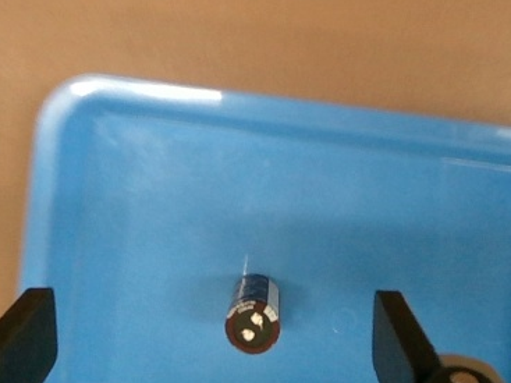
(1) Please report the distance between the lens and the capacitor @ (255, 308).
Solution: About 286 mm.
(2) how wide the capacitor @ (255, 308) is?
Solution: About 28 mm.
